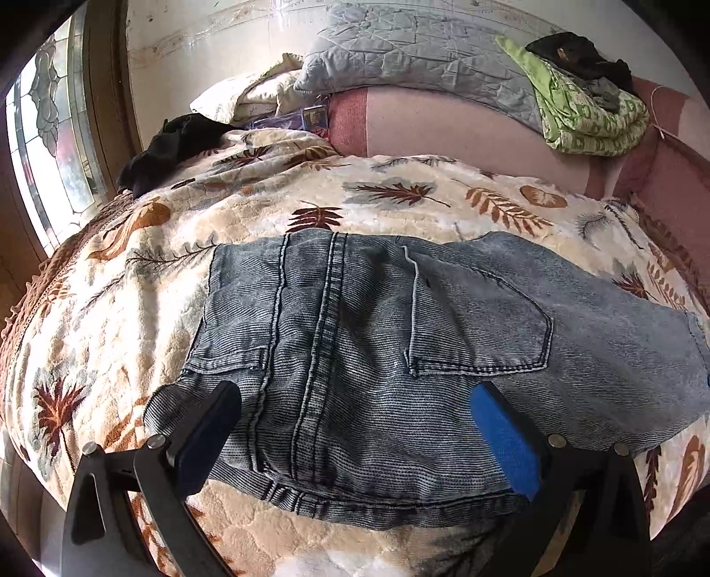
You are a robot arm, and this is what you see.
Operator: In this picture, how far from the camera is the surface at (152, 404)?
Robot: That's 10.0 centimeters.
Operator: camera to the surface at (295, 405) distance pls
Robot: About 11.6 centimeters from the camera.
Operator: What's the as-the-crow-flies distance from the surface at (333, 82) to the surface at (152, 404)?
Robot: Roughly 68.8 centimeters.
Operator: Next, the distance between the surface at (143, 279) and the surface at (186, 217).
Robot: Roughly 14.8 centimeters.
Operator: Who's farther from the camera here, the surface at (143, 279) or the surface at (333, 82)?
Robot: The surface at (333, 82) is deeper.
Operator: What is the Euclidean distance between the surface at (295, 405) and the surface at (478, 436)?
Robot: It comes to 8.7 centimeters.
Operator: What's the distance from my viewpoint to the surface at (370, 399)?
Robot: Close to 12.4 centimeters.
